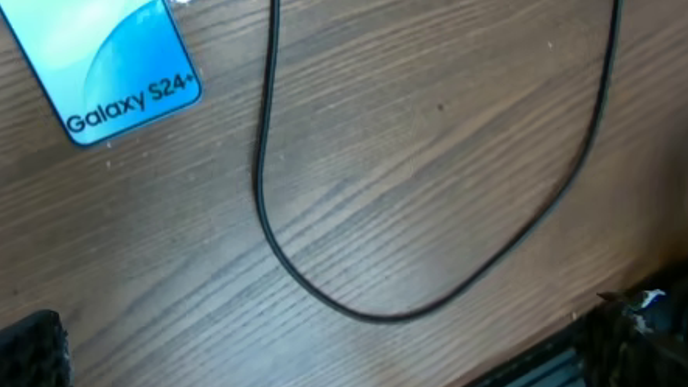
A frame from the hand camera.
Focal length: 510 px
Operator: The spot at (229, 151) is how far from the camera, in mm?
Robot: Roughly 292 millimetres.
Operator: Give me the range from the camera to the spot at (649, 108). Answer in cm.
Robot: That's 38.9 centimetres.
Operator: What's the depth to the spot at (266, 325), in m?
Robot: That's 0.338 metres.
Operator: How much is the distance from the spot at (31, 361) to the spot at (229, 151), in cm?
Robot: Roughly 22.0 centimetres in a straight line.
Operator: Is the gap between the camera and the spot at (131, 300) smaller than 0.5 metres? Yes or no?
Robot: Yes.
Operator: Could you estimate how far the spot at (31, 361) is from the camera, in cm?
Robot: About 7.9 centimetres.
